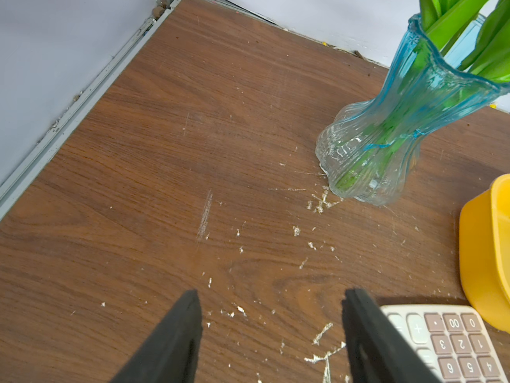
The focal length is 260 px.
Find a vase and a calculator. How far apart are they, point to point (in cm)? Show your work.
Vase: at (369, 144), depth ~ 26.5 cm
Calculator: at (444, 331), depth ~ 26.1 cm
Offset across the image ~ 18.9 cm
Depth offset = 26.5 - 26.1 = 0.4 cm
Total distance = sqrt(offset across the image**2 + depth offset**2) = sqrt(18.9**2 + 0.4**2) = 18.9 cm
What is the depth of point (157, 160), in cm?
31.1
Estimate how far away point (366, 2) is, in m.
0.416
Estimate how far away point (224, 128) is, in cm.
34.7
